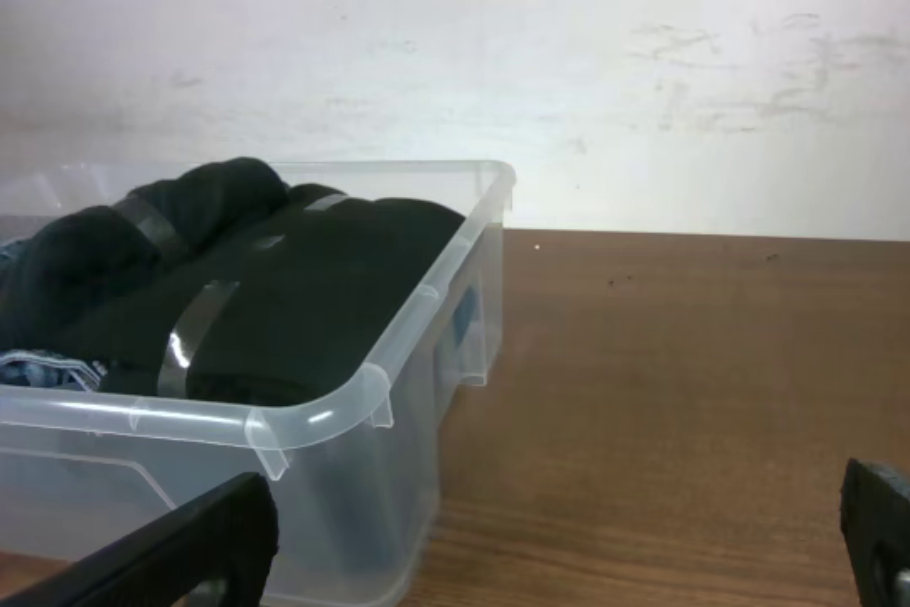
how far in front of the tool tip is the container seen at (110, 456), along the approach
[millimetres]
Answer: ~91 mm.
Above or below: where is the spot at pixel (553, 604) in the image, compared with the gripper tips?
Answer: Below.
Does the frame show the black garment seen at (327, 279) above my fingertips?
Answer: Yes.
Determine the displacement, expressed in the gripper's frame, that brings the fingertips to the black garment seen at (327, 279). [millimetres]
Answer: Left: 98 mm; down: 25 mm; forward: 164 mm.
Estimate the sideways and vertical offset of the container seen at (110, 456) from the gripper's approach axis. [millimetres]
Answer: Left: 163 mm; down: 69 mm.
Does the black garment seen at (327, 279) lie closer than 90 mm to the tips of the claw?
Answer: No.
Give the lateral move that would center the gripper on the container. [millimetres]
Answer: Left: 163 mm.
